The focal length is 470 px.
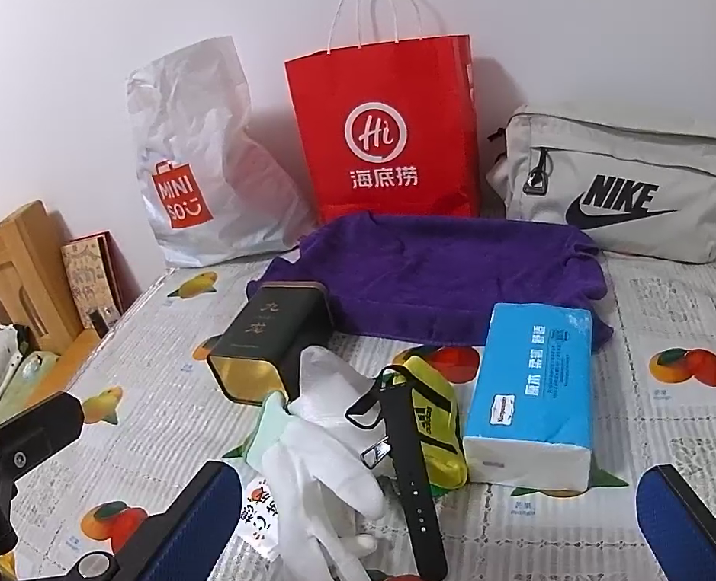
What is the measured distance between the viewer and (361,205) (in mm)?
667

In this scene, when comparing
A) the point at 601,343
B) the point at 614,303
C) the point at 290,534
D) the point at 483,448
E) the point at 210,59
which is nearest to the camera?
the point at 290,534

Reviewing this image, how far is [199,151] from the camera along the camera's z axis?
58.5 centimetres

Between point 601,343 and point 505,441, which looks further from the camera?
point 601,343

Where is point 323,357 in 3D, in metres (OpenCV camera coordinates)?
(-0.028, 0.052, 0.369)

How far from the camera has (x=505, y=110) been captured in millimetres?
655

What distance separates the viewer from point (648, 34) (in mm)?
527

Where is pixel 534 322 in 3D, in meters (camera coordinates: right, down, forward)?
(0.145, 0.026, 0.369)

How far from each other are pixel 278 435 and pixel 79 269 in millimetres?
892

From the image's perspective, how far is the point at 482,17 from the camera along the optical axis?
59.0cm

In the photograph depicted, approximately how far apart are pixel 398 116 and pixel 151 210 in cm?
40.1

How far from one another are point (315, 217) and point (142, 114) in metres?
0.315

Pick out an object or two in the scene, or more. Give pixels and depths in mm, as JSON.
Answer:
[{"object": "black watch strap", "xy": [412, 477], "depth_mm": 284}, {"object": "dark tin", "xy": [271, 348], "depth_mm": 406}, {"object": "blue tissue pack", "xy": [532, 394], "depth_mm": 304}, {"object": "purple towel", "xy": [437, 272], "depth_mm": 567}, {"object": "yellow pouch", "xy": [437, 416], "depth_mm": 354}]

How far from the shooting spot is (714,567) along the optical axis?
0.181ft

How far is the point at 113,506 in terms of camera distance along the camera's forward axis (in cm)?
35.8

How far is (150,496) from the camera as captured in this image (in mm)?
364

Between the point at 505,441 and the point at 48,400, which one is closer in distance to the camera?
the point at 48,400

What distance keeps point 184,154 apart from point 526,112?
1.496 ft
